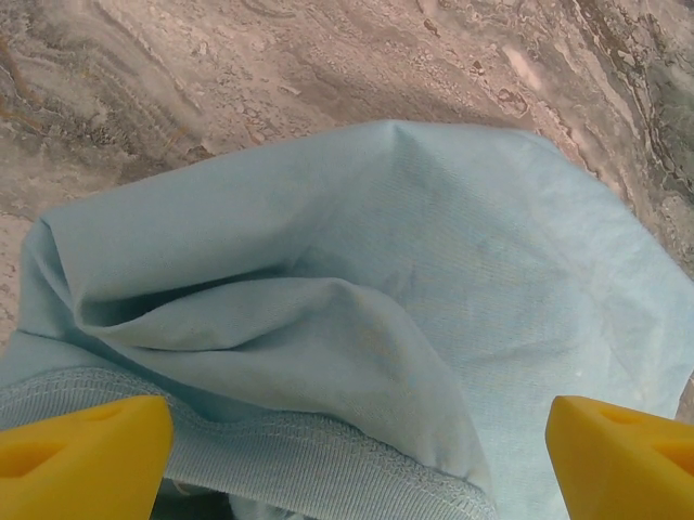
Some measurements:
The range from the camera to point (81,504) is 6.6 centimeters.
